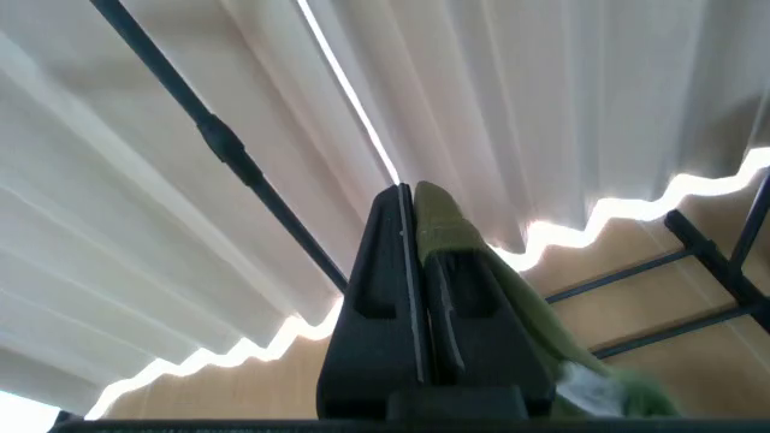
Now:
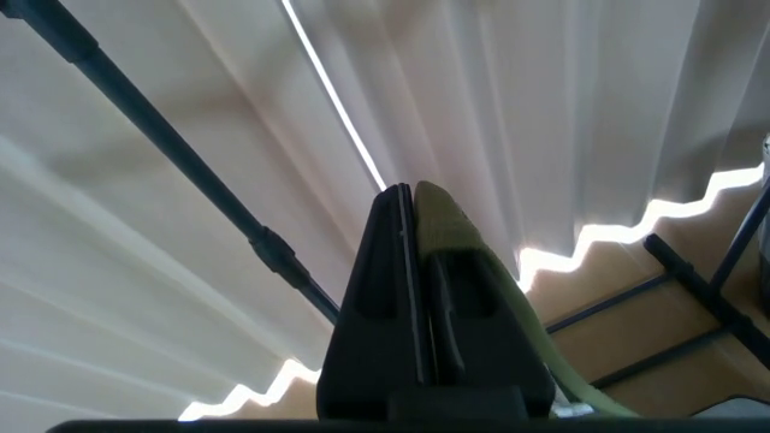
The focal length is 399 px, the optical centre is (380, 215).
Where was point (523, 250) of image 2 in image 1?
[532, 223]
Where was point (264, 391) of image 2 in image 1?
[265, 346]
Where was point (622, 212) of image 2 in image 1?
[640, 185]
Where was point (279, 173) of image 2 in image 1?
[268, 106]
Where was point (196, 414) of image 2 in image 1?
[202, 361]
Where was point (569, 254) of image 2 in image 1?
[581, 227]
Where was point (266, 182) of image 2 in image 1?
[255, 113]
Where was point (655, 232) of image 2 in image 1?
[678, 209]
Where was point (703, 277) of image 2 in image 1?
[723, 254]
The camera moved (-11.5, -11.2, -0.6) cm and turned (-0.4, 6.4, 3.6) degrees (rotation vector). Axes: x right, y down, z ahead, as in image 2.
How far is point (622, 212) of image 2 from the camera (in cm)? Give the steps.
Same point in image 1: (640, 185)
Lens distortion: small
Corrected for the turn = (640, 185) rotated by (0.4, -6.4, -3.6) degrees = (578, 170)
Parallax in x = 578 - 622 = -44 px
Pixels from centre = 578 - 380 = 198 px
Depth = (focal length * move right - pixels from centre * move ahead) / parallax = (399 * (-11.5) - 198 * (-0.6)) / (-44) = (-4588.5 - (-118.8)) / (-44) = -4469.7 / (-44) = 101.6 cm
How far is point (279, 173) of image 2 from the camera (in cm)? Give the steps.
Same point in image 1: (268, 106)
Lens distortion: small
Corrected for the turn = (268, 106) rotated by (0.4, -6.4, -3.6) degrees = (211, 108)
Parallax in x = 211 - 279 = -68 px
Pixels from centre = 211 - 380 = -169 px
Depth = (focal length * move right - pixels from centre * move ahead) / parallax = (399 * (-11.5) - (-169) * (-0.6)) / (-68) = (-4588.5 - 101.4) / (-68) = -4689.9 / (-68) = 69.0 cm
